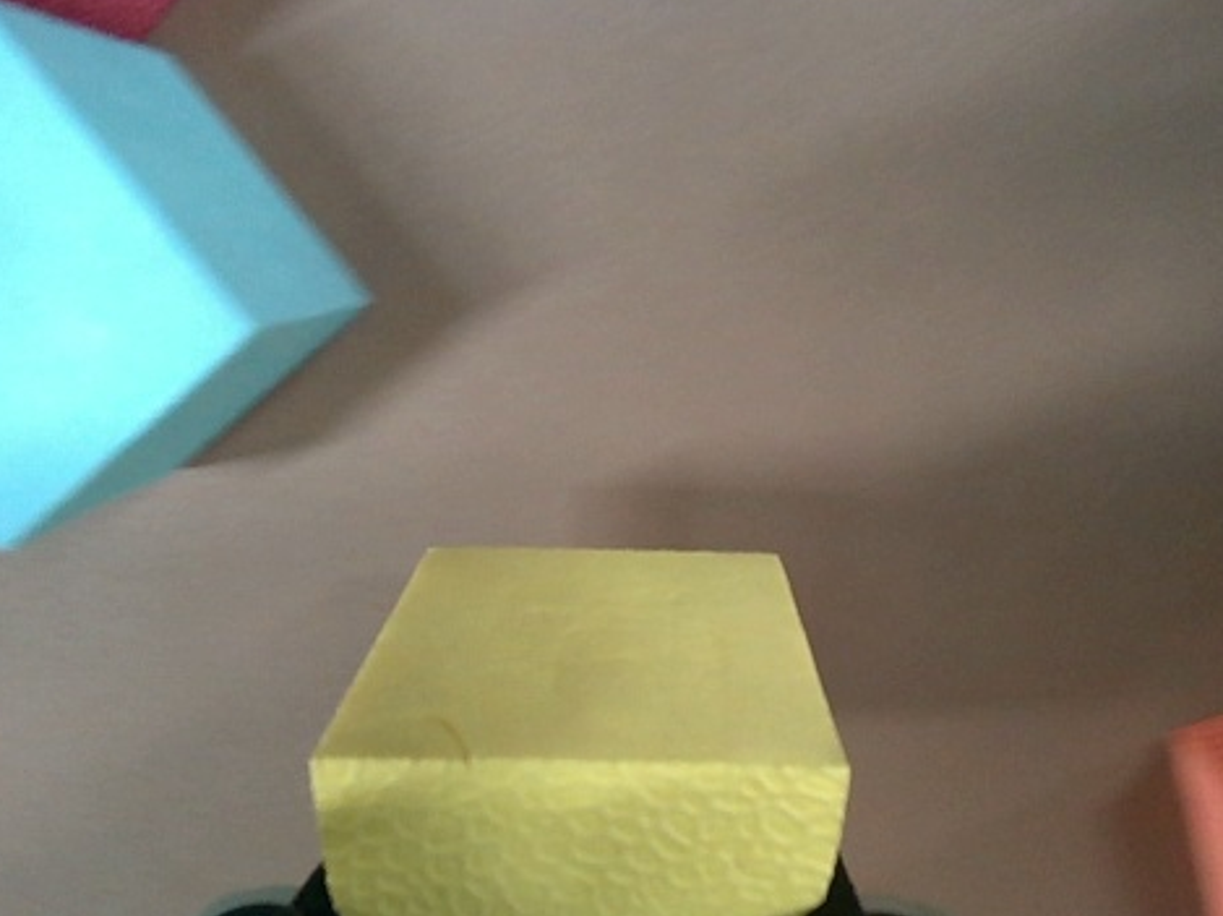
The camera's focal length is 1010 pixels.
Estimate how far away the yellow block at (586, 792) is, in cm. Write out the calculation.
True span: about 5.9 cm
Edge pixels: (318, 813), (846, 773)
Apparent span = sqrt((846 - 318)^2 + (813 - 773)^2) = 530 px
Distance from the camera = focal length * true span / apparent span = 1010 * 5.9 / 530 = 11.2 cm
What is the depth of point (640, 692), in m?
0.125
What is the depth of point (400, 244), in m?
0.205
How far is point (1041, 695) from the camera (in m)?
0.227
